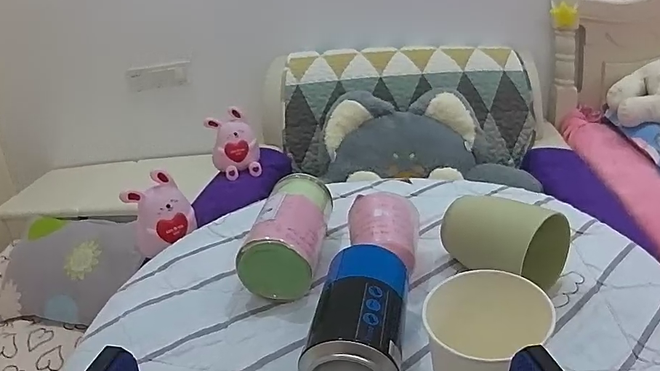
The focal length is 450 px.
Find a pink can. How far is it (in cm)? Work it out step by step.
Location: (385, 219)
Opposite edges: (351, 205), (416, 241)
Size in the image = √((416 - 351)² + (241 - 205)²) = 74 px
Actual size ≈ 6.9 cm
Depth = focal length · actual size / size in the image = 450 · 6.9 / 74 = 42.0 cm
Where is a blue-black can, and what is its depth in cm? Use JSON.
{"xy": [352, 357], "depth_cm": 25.4}
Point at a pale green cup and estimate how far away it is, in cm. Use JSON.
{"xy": [485, 232], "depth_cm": 35.3}
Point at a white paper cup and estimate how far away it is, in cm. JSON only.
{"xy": [482, 318], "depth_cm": 25.6}
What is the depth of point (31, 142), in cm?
162.5
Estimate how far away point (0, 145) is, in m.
1.657
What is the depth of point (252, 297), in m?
0.395
